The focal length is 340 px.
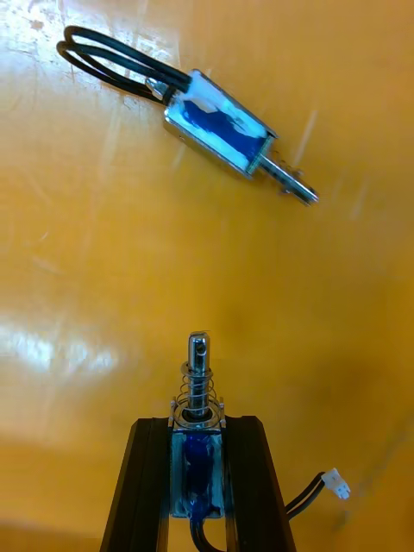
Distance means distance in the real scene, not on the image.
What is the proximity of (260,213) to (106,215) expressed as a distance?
5.2 centimetres

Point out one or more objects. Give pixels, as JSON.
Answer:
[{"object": "thin black wire", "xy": [308, 500]}]

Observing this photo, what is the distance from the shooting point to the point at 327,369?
137 mm

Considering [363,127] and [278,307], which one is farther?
[278,307]

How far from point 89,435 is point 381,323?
131 millimetres

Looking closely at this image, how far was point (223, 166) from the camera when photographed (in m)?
0.111

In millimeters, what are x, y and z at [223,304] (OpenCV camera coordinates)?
(9, 14, 127)

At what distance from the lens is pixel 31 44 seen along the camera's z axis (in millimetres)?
98

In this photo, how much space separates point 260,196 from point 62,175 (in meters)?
0.066

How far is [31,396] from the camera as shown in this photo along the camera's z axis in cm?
14.0

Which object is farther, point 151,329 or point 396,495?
point 396,495

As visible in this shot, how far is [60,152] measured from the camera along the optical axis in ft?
0.356

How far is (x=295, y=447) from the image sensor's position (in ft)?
0.496

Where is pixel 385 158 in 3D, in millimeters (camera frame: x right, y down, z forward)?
(61, -36, 111)

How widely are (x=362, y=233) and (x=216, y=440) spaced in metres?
0.084

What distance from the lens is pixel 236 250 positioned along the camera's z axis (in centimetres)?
12.0

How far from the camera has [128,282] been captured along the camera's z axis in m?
0.124

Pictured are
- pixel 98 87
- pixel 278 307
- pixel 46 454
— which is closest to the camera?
pixel 98 87
